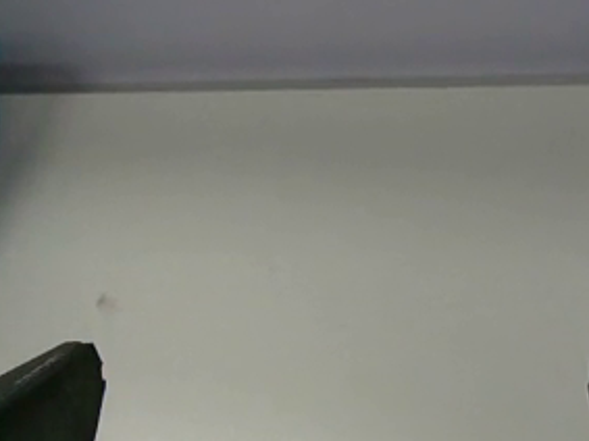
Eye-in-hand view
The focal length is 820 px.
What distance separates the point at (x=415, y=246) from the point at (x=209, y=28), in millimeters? 312 mm.
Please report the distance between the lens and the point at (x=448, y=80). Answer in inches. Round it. 30 in.
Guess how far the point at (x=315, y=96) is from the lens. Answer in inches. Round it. 31 in.
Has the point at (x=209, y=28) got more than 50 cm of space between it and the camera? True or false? True.
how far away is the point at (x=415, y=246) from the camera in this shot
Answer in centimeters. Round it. 64 cm.
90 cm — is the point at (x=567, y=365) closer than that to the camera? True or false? True.
